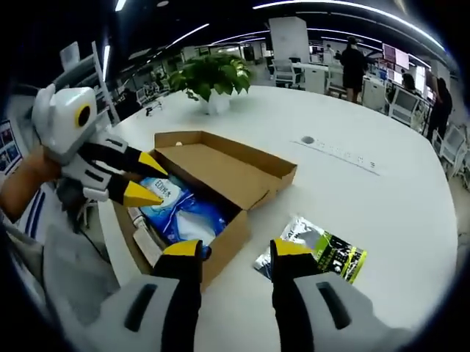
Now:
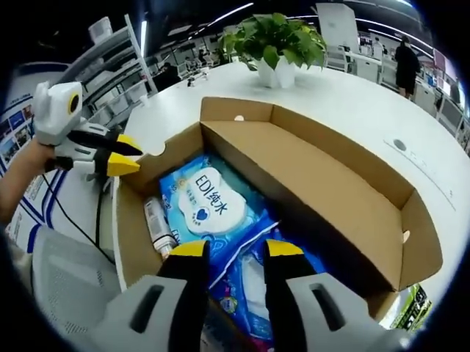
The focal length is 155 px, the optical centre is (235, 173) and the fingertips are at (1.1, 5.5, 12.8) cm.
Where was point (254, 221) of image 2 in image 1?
[182, 195]
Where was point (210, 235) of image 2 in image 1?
[163, 209]
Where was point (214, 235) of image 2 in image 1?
[165, 208]
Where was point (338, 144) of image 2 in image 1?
[242, 151]
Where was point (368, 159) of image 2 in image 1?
[262, 156]
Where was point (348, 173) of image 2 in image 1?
[246, 167]
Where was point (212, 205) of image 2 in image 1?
[164, 194]
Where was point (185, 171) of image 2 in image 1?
[148, 180]
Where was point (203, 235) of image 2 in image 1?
[160, 210]
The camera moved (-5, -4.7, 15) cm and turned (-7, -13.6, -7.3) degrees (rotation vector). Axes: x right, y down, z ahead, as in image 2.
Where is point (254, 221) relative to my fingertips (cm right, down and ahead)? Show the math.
In image 1: (182, 195)
Lens distortion: small
Corrected for the turn = (182, 195) rotated by (7, 13.6, 7.3) degrees = (220, 171)
Shift in y = 171 - 221 = -50 px
Pixels from centre = 171 - 173 = -2 px
Depth = (focal length × move down - pixels from centre × move ahead) / shift = (155 × (-4.7) - (-2) × 15) / (-50) = (-728.5 - (-30)) / (-50) = -698.5 / (-50) = 14.0 cm
Right of the camera ≈ 1.8 cm
Down from the camera ≈ 4.6 cm
From the fingertips = (right, down, depth) - fingertips = (1.8, 4.6, 14.0) - (1.1, 5.5, 12.8) = (0.7, -0.9, 1.2) cm
Between the fingers? maybe
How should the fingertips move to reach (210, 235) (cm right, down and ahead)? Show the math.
In image 1: (163, 209)
Lens distortion: small
Corrected for the turn = (163, 209) rotated by (7, 13.6, 7.3) degrees = (202, 181)
Shift in y = 181 - 235 = -54 px
Pixels from centre = 181 - 173 = 8 px
Depth = (focal length × move down - pixels from centre × move ahead) / shift = (155 × (-4.7) - 8 × 15) / (-54) = (-728.5 - 120) / (-54) = -848.5 / (-54) = 15.7 cm
Right of the camera ≈ -2.7 cm
Down from the camera ≈ 6.7 cm
From the fingertips = (right, down, depth) - fingertips = (-2.7, 6.7, 15.7) - (1.1, 5.5, 12.8) = (-3.8, 1.2, 2.9) cm
Between the fingers? no
